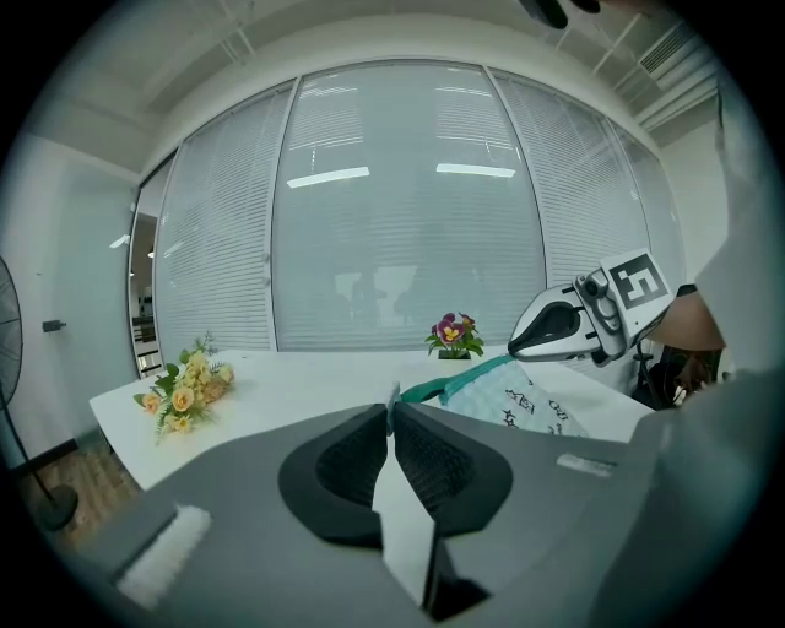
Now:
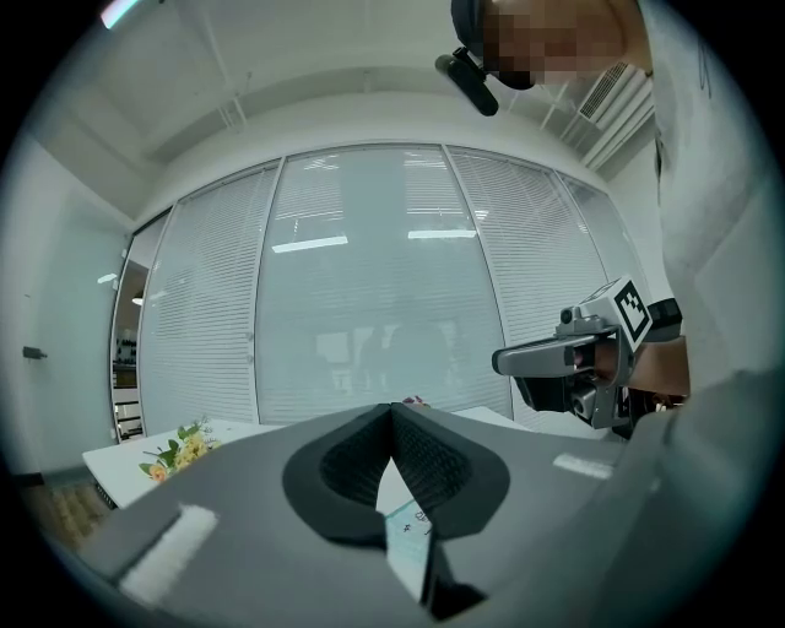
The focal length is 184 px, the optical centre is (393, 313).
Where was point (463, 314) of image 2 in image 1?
[504, 252]
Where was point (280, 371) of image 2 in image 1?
[298, 308]
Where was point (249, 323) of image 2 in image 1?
[265, 261]
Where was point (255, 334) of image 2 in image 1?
[272, 272]
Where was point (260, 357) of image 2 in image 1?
[278, 296]
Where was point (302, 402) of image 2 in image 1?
[322, 342]
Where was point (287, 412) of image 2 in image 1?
[306, 353]
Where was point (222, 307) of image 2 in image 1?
[236, 246]
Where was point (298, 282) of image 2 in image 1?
[318, 211]
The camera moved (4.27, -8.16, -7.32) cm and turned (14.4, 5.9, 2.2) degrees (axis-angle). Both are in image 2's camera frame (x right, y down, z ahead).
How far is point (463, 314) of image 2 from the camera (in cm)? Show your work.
In image 1: (504, 252)
Lens distortion: too large to triangulate
Depth by eye ≈ 74.3 cm
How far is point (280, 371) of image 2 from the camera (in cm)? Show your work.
In image 1: (298, 308)
Lens distortion: too large to triangulate
Depth by eye ≈ 67.4 cm
